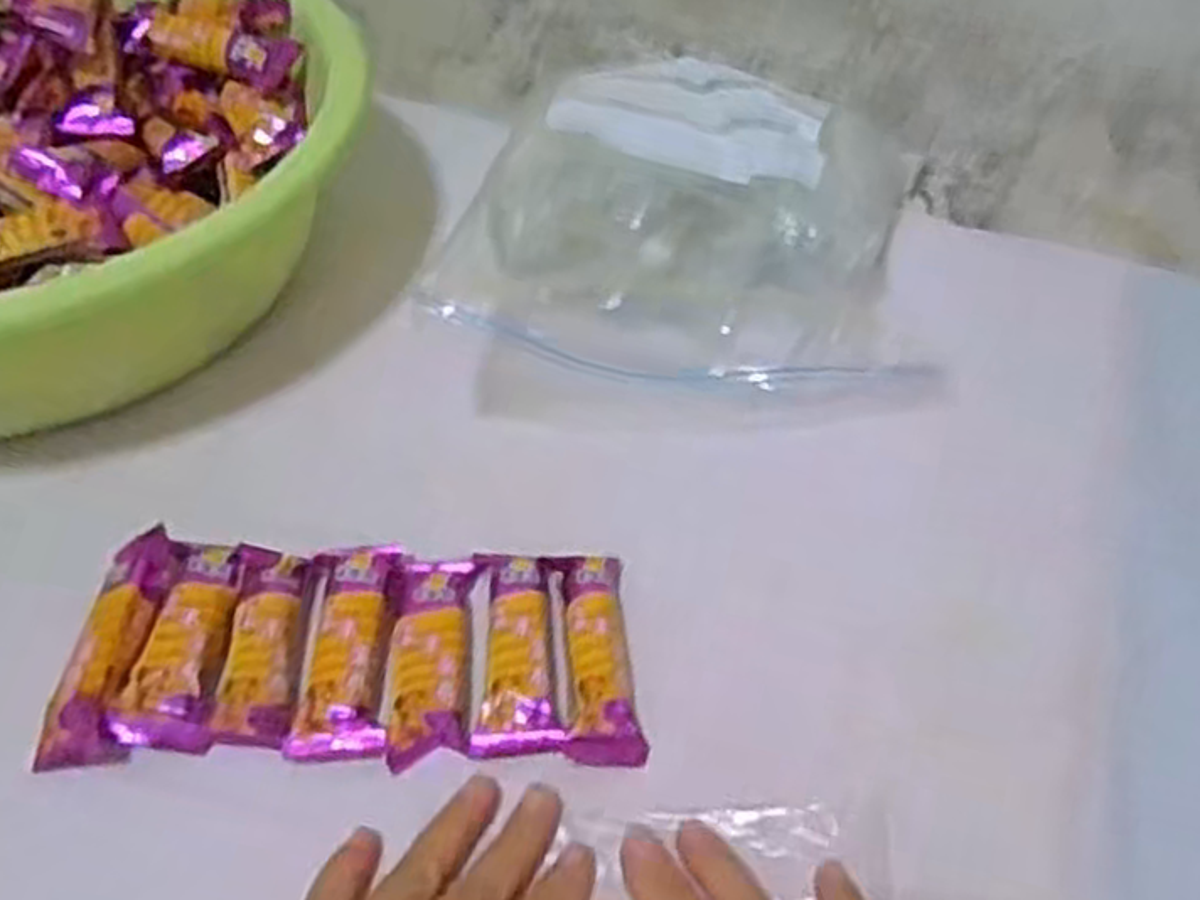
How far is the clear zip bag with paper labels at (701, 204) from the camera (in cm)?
57.9
